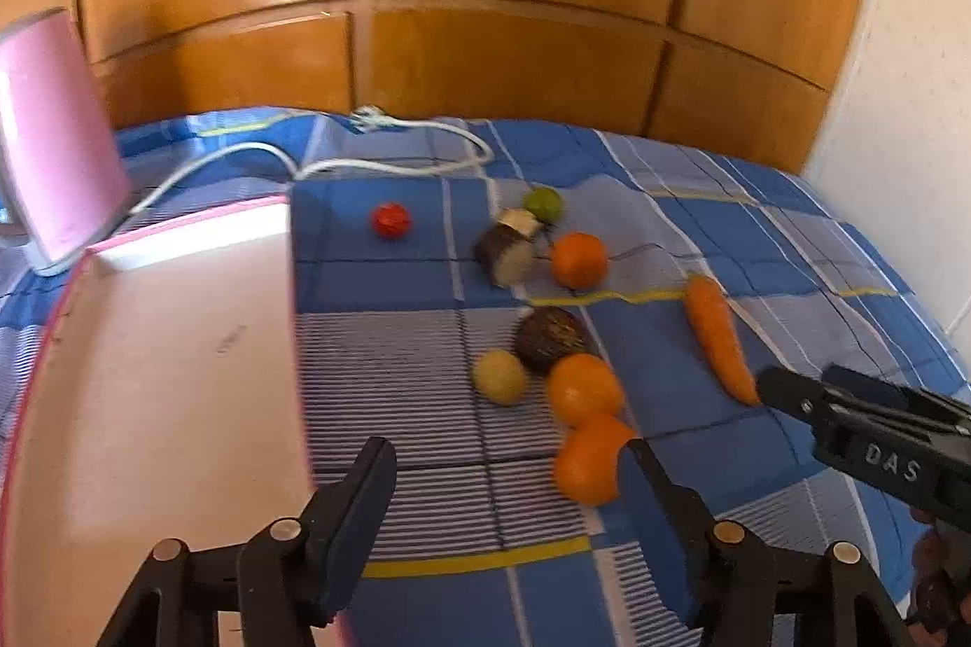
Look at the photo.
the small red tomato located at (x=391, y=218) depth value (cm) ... 29
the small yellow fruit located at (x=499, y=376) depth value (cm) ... 21
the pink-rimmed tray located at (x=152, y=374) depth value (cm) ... 19
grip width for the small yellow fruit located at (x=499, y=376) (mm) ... 29
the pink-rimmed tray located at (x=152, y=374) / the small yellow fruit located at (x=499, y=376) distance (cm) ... 20
